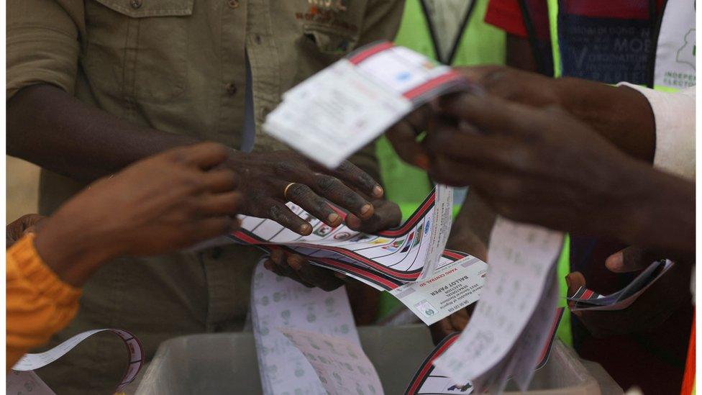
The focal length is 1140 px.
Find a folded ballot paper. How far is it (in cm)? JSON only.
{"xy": [387, 255], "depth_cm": 105.3}
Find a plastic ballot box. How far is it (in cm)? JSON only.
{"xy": [380, 350], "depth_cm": 115.2}
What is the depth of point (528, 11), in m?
1.357
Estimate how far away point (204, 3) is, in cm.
124.6
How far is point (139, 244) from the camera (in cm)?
81.0
